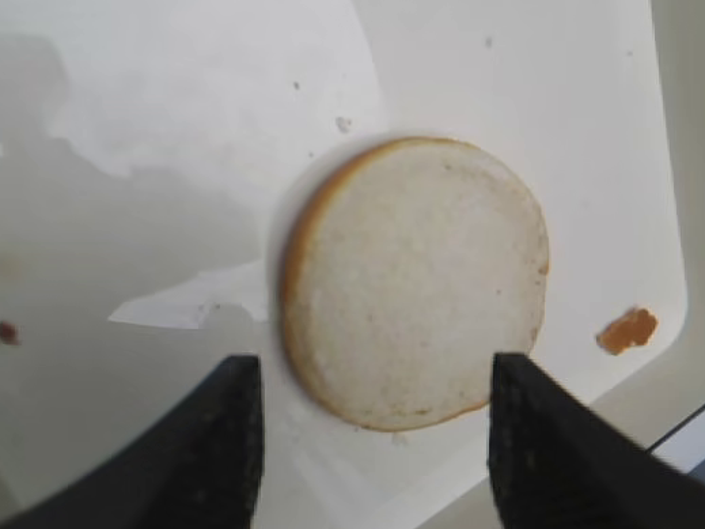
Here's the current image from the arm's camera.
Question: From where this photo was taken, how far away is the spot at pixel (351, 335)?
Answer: Approximately 186mm.

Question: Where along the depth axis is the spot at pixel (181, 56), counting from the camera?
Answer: It's about 157mm away.

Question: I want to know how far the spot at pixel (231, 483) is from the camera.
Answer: Close to 100mm.

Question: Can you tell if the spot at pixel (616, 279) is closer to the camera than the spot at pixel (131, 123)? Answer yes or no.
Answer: No.

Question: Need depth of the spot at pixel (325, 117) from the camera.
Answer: 177mm or so.

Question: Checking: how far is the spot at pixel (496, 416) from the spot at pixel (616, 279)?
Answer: My estimate is 150mm.

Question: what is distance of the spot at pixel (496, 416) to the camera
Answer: Its depth is about 114mm.

